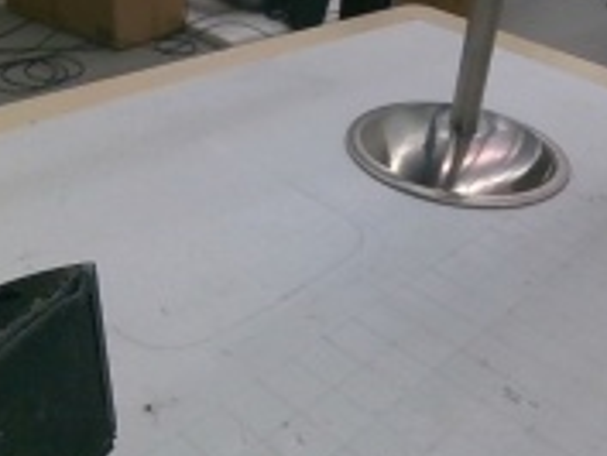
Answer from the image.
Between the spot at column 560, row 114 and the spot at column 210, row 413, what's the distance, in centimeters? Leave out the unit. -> 39.2
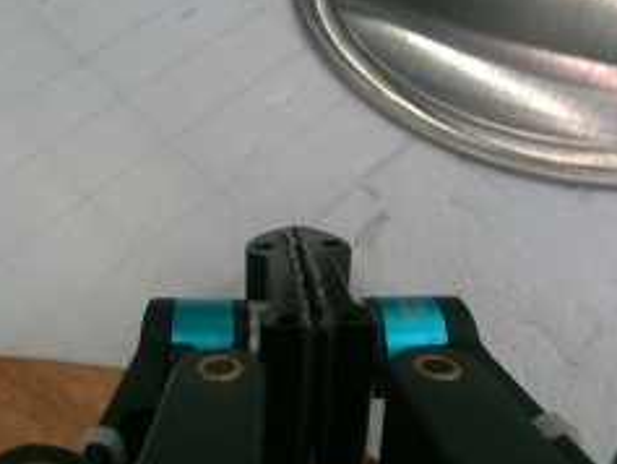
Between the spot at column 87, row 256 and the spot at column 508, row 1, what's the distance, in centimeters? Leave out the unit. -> 12.1
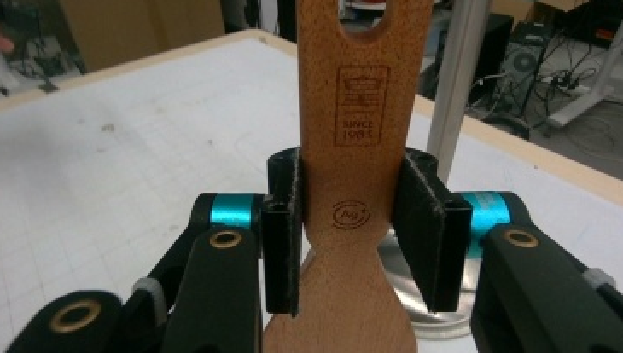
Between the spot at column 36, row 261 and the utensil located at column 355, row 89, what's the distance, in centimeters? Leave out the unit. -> 37.1
